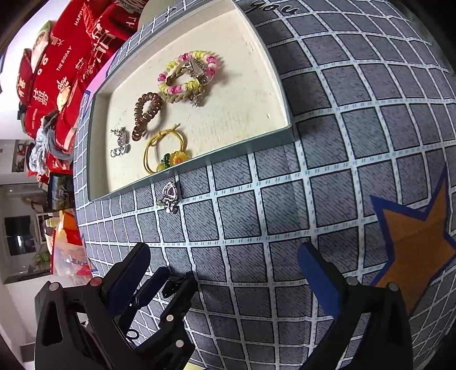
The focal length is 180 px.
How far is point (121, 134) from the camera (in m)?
0.210
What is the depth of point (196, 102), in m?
0.151
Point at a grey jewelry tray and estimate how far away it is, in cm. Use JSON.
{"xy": [273, 68], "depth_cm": 9.5}
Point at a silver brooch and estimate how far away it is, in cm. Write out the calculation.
Location: (170, 197)
Opposite edges: (166, 212), (172, 181)
Size in the image = √((172 − 166)² + (212 − 181)²) = 32 px
True size ≈ 3.3 cm
Depth = focal length × true size / size in the image = 180 × 3.3 / 32 = 18.6 cm
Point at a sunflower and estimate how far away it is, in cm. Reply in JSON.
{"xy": [179, 156], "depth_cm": 16.0}
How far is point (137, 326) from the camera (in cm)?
26.0
